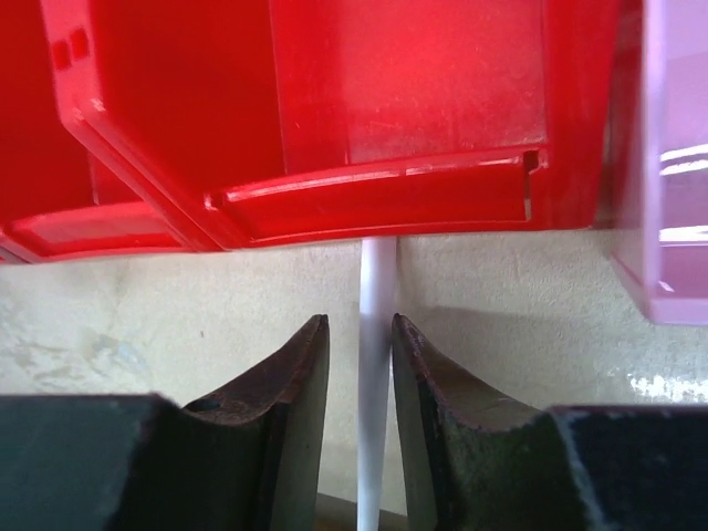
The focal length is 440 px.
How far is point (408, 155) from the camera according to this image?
15.5 cm

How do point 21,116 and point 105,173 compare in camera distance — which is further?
point 105,173

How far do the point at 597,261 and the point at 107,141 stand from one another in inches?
5.83

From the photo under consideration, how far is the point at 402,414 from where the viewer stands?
0.372 ft

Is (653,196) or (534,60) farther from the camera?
(534,60)

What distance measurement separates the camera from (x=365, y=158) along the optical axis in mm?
162

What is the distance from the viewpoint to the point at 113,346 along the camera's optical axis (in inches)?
9.54

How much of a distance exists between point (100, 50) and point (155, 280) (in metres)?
0.135

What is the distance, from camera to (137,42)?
11.5 centimetres

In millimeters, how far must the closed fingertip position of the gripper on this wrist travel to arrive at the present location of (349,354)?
34

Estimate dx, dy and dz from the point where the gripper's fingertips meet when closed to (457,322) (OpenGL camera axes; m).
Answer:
(0.036, 0.000, -0.009)

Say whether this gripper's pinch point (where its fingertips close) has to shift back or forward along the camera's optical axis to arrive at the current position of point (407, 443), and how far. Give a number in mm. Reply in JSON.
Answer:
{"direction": "back", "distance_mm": 50}

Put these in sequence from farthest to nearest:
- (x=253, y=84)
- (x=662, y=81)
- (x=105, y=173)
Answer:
(x=105, y=173) > (x=253, y=84) > (x=662, y=81)

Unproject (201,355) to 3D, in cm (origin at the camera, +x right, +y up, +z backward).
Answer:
(-8.0, -4.1, -21.5)

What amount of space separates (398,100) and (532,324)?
9.1 centimetres

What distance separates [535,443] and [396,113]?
139mm

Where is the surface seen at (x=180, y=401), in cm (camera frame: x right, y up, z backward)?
(-9.4, -6.7, -22.5)

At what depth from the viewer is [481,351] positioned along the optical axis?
6.16 inches

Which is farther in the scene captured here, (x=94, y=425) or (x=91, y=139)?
(x=91, y=139)

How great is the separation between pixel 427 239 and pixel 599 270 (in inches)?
2.25

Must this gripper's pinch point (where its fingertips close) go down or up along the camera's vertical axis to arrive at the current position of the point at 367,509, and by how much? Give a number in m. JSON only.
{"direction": "down", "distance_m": 0.076}

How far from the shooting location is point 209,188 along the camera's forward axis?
138mm

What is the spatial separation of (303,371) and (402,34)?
0.121 meters

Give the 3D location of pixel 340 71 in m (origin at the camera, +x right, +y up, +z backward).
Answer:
(-0.008, 0.075, -0.162)

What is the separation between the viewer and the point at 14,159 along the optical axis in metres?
0.193

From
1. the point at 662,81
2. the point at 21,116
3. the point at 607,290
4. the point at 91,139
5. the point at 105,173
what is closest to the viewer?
the point at 662,81

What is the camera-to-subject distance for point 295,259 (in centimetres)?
18.4
